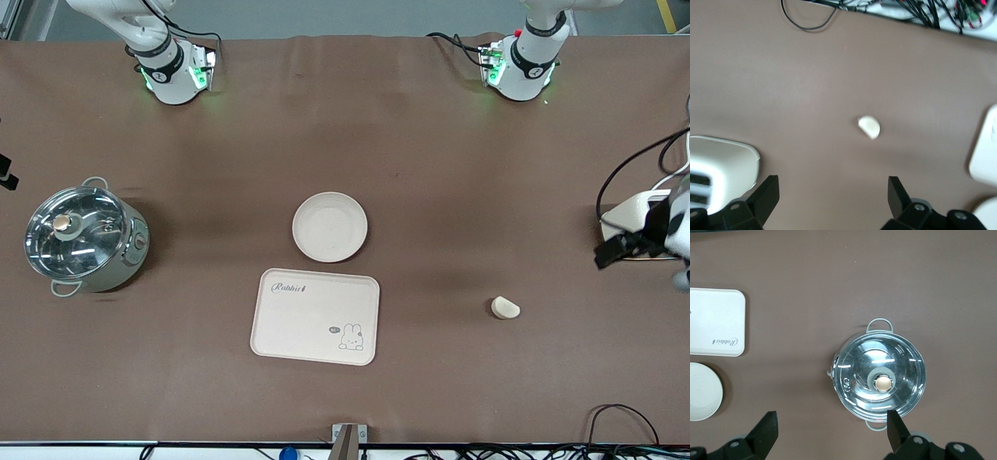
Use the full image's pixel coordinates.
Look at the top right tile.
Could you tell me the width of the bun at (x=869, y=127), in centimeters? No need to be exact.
Maybe 5cm.
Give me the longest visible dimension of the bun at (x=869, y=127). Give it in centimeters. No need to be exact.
7cm end to end.
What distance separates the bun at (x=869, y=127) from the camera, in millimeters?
The camera is 509mm from the bun at (x=869, y=127).
